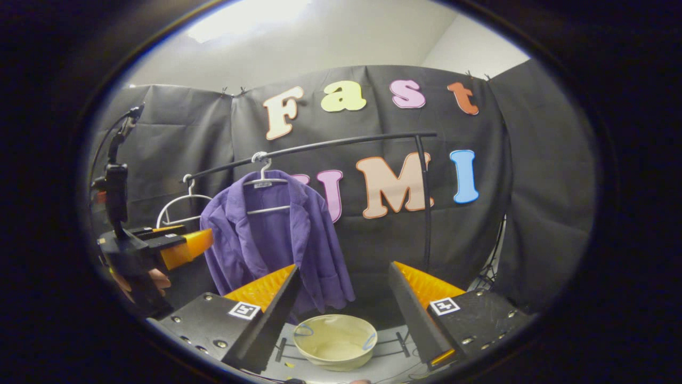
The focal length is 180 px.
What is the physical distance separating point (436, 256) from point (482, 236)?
33.3cm

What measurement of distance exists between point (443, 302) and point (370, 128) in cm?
81.0

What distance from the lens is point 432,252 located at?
761 mm

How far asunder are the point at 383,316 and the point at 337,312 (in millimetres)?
312

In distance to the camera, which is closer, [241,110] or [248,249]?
[248,249]

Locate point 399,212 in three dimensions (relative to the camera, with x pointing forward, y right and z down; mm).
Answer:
(767, 269, 86)

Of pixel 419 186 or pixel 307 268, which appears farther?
pixel 419 186

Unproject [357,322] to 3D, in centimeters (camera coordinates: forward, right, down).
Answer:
(62.4, 7.6, 71.7)

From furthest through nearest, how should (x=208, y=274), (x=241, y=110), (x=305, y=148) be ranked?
1. (x=241, y=110)
2. (x=208, y=274)
3. (x=305, y=148)

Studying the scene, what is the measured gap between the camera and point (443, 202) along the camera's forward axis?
29.03 inches

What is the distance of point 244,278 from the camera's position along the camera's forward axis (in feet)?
1.238

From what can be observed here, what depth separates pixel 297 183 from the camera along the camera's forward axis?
19.41 inches

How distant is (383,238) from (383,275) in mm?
249

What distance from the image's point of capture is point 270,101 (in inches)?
31.43

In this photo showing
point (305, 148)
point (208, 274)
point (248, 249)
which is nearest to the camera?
point (248, 249)

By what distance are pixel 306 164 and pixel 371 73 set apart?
717mm

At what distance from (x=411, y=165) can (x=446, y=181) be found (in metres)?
0.213

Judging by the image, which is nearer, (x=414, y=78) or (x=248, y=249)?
(x=248, y=249)

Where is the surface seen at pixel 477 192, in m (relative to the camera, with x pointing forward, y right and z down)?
(0.692, 0.715, -0.025)

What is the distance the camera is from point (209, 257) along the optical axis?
0.333m

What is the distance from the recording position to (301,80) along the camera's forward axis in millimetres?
785

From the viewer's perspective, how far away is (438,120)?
0.695m

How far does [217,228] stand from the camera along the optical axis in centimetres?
34.1
